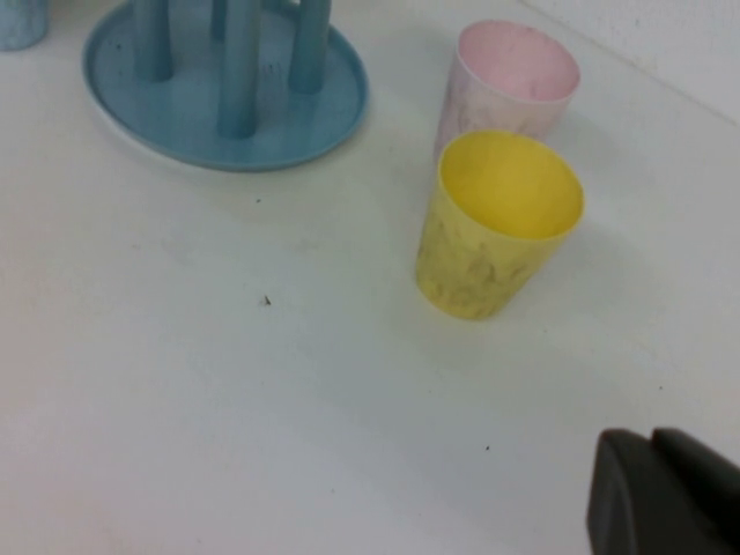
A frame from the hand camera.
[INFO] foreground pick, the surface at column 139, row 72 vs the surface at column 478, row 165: surface at column 478, row 165
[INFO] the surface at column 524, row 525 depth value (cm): 33.8
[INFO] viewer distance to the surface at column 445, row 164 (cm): 36.4
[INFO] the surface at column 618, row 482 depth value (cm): 10.3
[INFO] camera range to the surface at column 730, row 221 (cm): 50.5
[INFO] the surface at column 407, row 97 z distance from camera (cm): 51.5
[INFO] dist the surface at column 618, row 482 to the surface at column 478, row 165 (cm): 29.8
